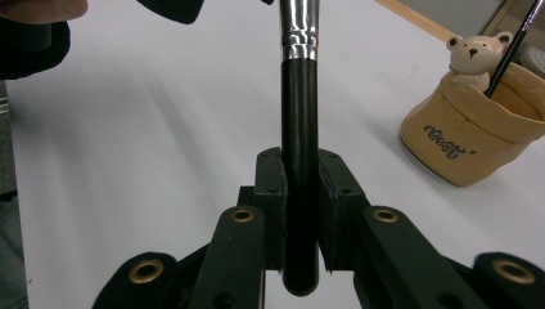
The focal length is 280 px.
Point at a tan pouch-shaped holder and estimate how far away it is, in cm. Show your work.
Location: (468, 131)
Opposite edges: (442, 80), (517, 155)
Apparent span = √((517 - 442)² + (155 - 80)²) = 106 px
Physical span ≈ 7.4 cm
Depth = focal length · physical span / apparent span = 280 · 7.4 / 106 = 19.5 cm
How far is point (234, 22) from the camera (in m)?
0.363
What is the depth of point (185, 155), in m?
0.222
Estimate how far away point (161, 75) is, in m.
0.280
